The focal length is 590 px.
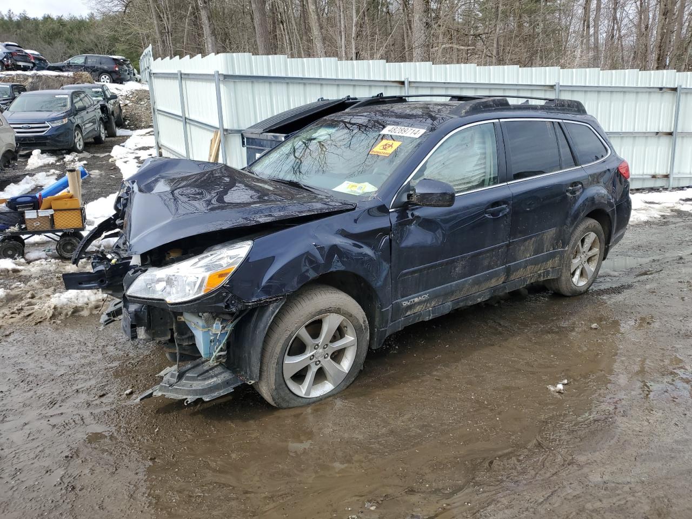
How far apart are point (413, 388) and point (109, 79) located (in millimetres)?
33453

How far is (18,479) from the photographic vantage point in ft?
10.0

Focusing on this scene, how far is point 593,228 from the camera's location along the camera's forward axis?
222 inches

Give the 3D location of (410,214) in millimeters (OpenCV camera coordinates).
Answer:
(439, -303, 4043)

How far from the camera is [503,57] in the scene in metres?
23.4

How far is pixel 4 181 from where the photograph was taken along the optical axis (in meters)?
12.5

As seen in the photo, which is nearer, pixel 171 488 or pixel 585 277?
pixel 171 488

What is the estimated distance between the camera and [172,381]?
11.2ft

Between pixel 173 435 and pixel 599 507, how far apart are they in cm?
231

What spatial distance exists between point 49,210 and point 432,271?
486cm

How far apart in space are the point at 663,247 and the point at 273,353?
20.6 ft

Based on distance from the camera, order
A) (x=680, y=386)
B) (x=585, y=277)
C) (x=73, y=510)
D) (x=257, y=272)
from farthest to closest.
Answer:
(x=585, y=277), (x=680, y=386), (x=257, y=272), (x=73, y=510)

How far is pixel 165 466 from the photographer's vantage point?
3.18 meters

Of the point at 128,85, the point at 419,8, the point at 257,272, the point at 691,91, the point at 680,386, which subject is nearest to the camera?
the point at 257,272

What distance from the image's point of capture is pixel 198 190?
13.3ft

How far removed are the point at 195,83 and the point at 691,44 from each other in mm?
21159

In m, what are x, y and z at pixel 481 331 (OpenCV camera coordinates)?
(1.15, 0.61, 5.05)

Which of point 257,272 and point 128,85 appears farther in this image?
point 128,85

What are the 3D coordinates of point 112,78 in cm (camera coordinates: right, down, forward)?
(-1288, -996, 3278)

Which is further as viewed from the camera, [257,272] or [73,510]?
[257,272]

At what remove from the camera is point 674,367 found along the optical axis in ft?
14.3

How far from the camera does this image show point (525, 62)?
81.0 ft

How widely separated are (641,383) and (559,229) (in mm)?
1567
